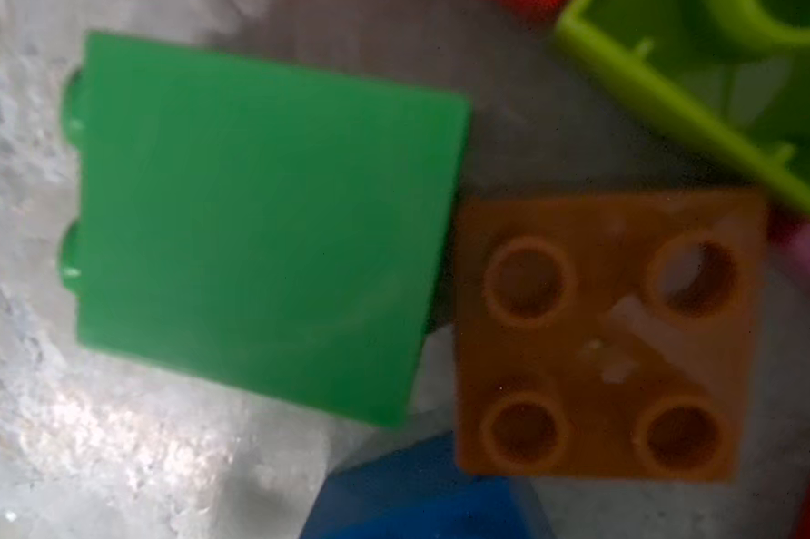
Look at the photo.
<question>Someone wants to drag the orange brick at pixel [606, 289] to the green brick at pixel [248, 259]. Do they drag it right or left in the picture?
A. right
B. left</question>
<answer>B</answer>
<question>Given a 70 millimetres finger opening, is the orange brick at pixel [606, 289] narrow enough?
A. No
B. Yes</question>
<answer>B</answer>
